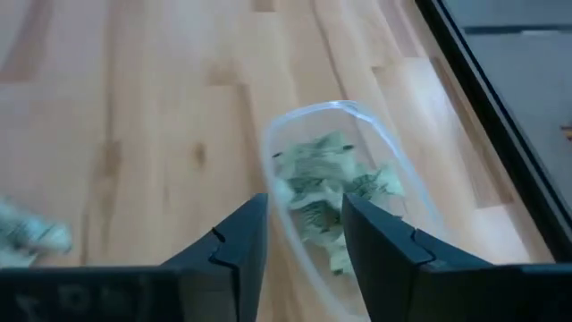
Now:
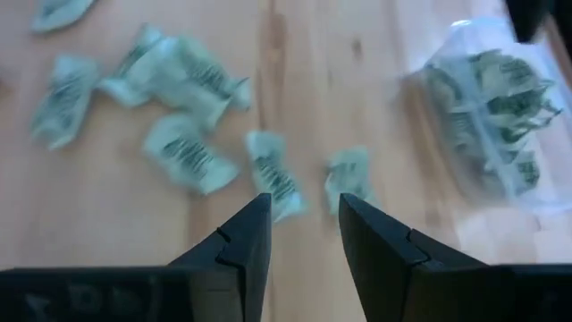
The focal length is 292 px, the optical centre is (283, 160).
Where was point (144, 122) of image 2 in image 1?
out of view
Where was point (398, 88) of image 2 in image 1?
[245, 187]
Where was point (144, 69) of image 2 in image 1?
out of view
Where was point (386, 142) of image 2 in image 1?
hidden
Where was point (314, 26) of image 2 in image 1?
[152, 143]
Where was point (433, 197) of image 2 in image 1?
[283, 304]
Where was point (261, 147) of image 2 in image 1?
hidden
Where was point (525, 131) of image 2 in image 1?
hidden
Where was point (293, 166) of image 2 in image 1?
hidden
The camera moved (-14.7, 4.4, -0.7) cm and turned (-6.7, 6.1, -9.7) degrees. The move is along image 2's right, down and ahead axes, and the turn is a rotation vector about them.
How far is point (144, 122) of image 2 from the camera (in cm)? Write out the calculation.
In image 1: out of view, so can't triangulate
Estimated depth ≈ 16.6 cm
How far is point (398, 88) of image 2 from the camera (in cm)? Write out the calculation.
In image 1: (245, 187)
Lens distortion: small
Corrected for the turn = (245, 187) rotated by (6.7, -6.1, 9.7) degrees = (212, 144)
Disparity in x = 212 - 398 = -186 px
Pixels from centre = 212 - 283 = -71 px
Depth = (focal length · move right - pixels from centre · move ahead) / disparity = (292 · (-14.7) - (-71) · (-0.7)) / (-186) = (-4292.4 - 49.7) / (-186) = -4342.1 / (-186) = 23.3 cm
